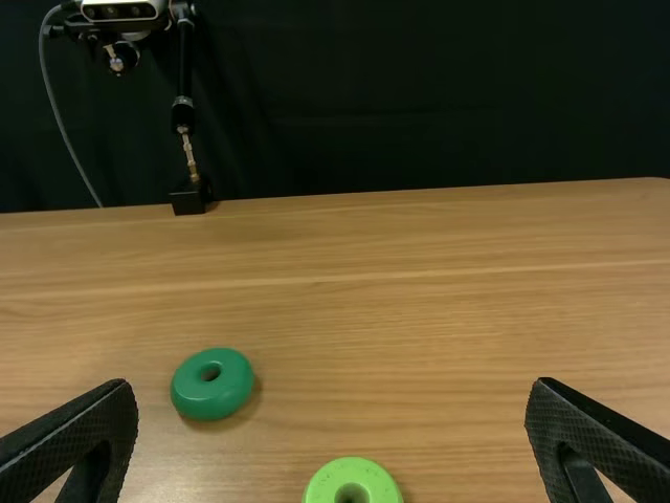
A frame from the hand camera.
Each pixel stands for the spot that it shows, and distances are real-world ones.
dist the spot at pixel column 419, row 407 to the spot at pixel column 454, row 157? Reply in plain English. The straight-line distance between the spot at pixel column 419, row 407 and the spot at pixel column 454, row 157 is 533 mm.
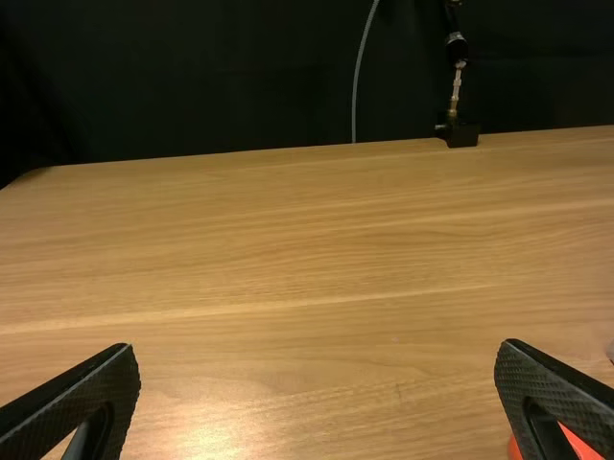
dist the spot at pixel column 245, row 313 to the spot at pixel column 560, row 438? Reply in plain English. The straight-line distance between the spot at pixel column 245, row 313 and the spot at pixel column 560, row 438 is 261 mm.
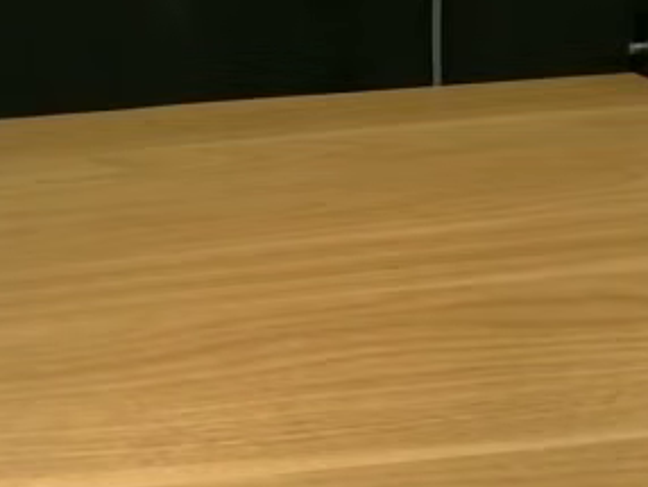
dist the spot at pixel column 173, row 306 to the spot at pixel column 245, row 137? Reply in plain English. The straight-line distance between the spot at pixel column 173, row 306 and the spot at pixel column 245, row 137 is 183 mm.
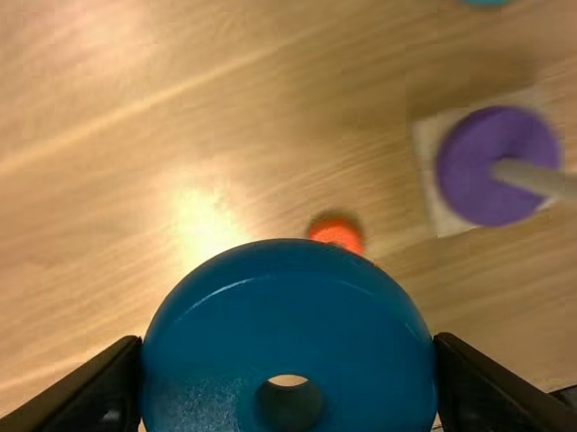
dist the spot at pixel column 36, row 103 to the spot at pixel column 487, row 179? Reply in plain English. The straight-line distance between the spot at pixel column 36, row 103 and the spot at pixel column 487, row 179 is 305 mm.
